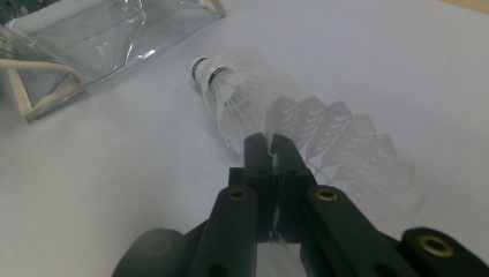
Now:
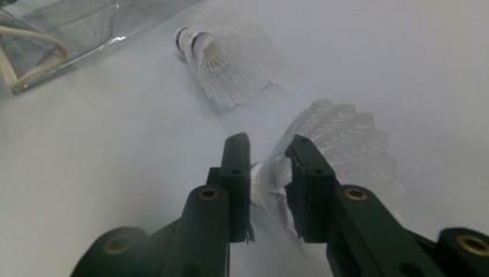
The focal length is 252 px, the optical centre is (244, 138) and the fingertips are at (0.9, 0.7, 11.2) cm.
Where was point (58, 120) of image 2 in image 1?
[71, 155]
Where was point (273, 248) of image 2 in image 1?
out of view
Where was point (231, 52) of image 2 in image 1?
[250, 89]
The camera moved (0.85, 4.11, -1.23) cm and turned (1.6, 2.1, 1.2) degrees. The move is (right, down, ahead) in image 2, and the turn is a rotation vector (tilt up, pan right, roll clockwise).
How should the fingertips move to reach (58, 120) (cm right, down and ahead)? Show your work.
In image 1: (71, 155)
Lens distortion: small
With the camera's turn undone = (71, 155) rotated by (-1.6, -2.1, -1.2) degrees = (57, 166)
Parallax in y = 166 - 120 = 46 px
Pixels from centre = 166 - 138 = 28 px
Depth = (focal length × move down - pixels from centre × move ahead) / parallax = (252 × 4.11 - 28 × (-1.23)) / 46 = (1035.72 - (-34.44)) / 46 = 1070.16 / 46 = 23.3 cm
Right of the camera ≈ -17.4 cm
Down from the camera ≈ -1.6 cm
Offset = (right, down, depth) - fingertips = (-17.4, -1.6, 23.3) - (0.9, 0.7, 11.2) = (-18.3, -2.3, 12.1) cm
Between the fingers? no
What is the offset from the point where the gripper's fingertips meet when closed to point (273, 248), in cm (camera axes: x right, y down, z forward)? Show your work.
In image 1: out of view, so can't triangulate
Depth ≈ 13.7 cm
Right of the camera = (x - centre x) × depth / focal length = (273 - 244) × 13.7 / 252 = 1.6 cm
Down from the camera = (y - centre y) × depth / focal length = (248 - 138) × 13.7 / 252 = 6.0 cm
Offset = (right, down, depth) - fingertips = (1.6, 6.0, 13.7) - (0.9, 0.7, 11.2) = (0.7, 5.3, 2.5) cm
Between the fingers? no
